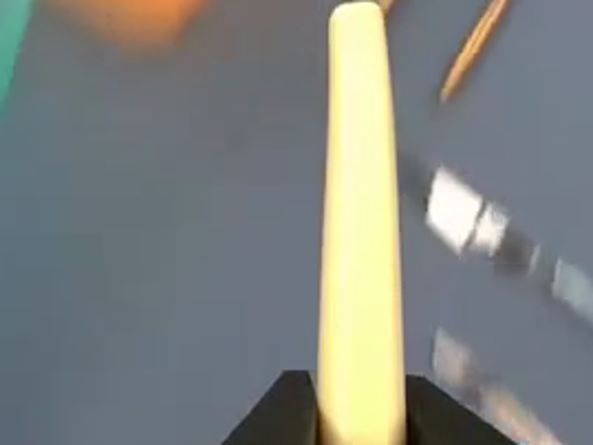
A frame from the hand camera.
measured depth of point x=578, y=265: 14.3 in
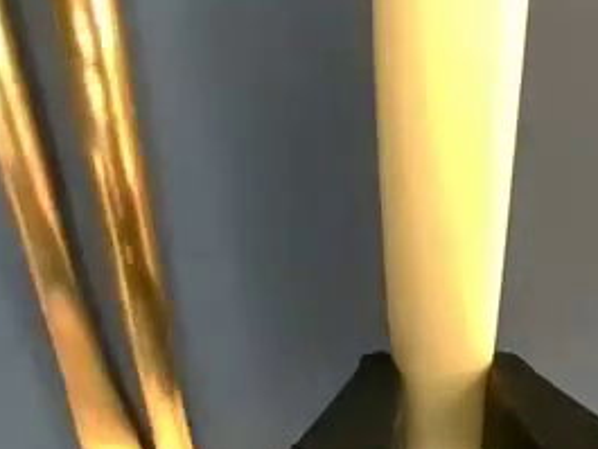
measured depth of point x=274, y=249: 4.4 in
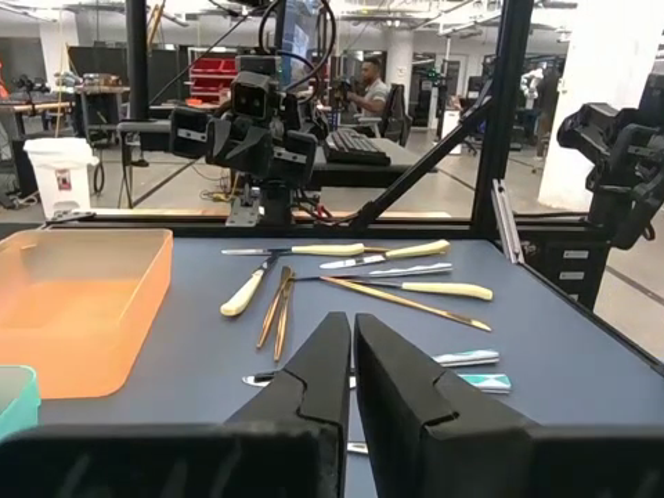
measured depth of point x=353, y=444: 12.5 in
